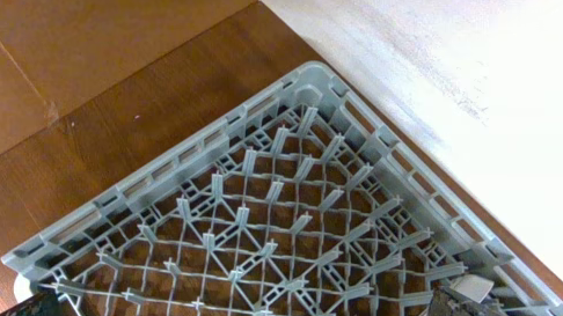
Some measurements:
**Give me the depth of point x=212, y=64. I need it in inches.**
Somewhere near 24.9in.

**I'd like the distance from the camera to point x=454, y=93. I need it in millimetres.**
Roughly 527mm.

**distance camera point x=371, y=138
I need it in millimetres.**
Close to 542mm.

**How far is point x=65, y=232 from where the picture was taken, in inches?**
It's roughly 16.1in from the lens.

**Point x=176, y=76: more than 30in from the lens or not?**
no

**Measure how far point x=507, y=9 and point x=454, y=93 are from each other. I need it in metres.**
I'd say 0.124m.

